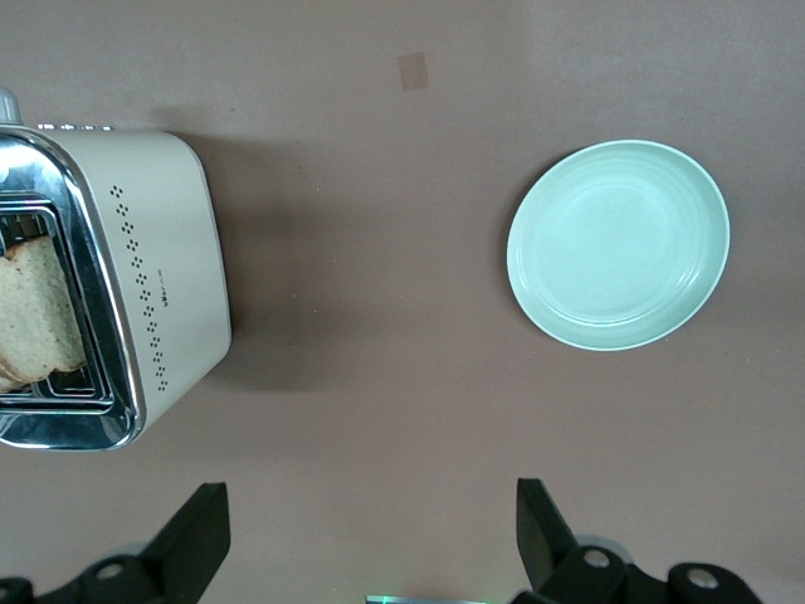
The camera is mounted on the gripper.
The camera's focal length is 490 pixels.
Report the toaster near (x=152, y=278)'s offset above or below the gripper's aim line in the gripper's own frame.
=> The gripper's vertical error to the toaster near (x=152, y=278), expressed in its own frame, is 0.065 m up.
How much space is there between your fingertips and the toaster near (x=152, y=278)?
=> The Euclidean distance from the gripper fingertips to the toaster near (x=152, y=278) is 0.305 m.
